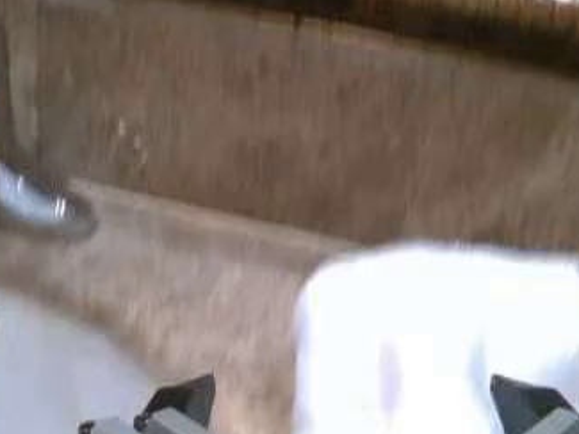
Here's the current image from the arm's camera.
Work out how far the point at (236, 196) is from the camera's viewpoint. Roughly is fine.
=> Roughly 48 cm.
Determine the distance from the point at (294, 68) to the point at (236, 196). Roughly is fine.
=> Best guess: 9 cm.
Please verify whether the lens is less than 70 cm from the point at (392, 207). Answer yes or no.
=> Yes.
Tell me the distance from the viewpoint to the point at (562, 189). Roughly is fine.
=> Around 43 cm.
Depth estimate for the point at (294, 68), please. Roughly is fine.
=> Roughly 44 cm.
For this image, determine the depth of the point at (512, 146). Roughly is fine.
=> About 42 cm.
